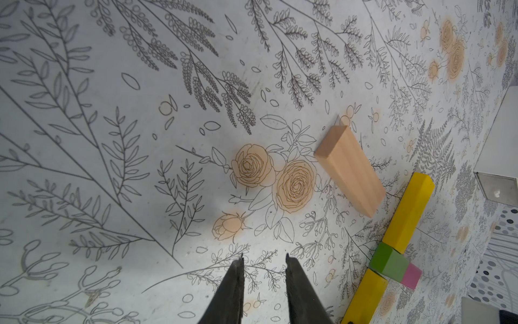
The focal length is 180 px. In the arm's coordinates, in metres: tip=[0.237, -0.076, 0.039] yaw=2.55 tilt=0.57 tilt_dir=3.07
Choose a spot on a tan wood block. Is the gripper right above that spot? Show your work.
Tan wood block: at (350, 171)
Going straight down, the gripper lands at: (238, 234)
Gap right in the picture ≈ 0.090 m
Gap up in the picture ≈ 0.033 m
Picture right, in the arm's axes = (cos(yaw), sin(yaw)) = (cos(2.55), sin(2.55)) = (-0.830, 0.558)
Picture up, in the arm's axes = (-sin(yaw), cos(yaw)) = (-0.558, -0.830)
Move = gap right × picture right + gap up × picture up = 0.090 × (-0.830, 0.558) + 0.033 × (-0.558, -0.830) = (-0.093, 0.023) m
Target = tip + move = (0.237, -0.076) + (-0.093, 0.023) = (0.144, -0.053) m
Distance to move = √((-0.093)² + 0.023²) = 0.096 m
Lined up (within 0.02 m)? 0.096 ≥ 0.02, so no
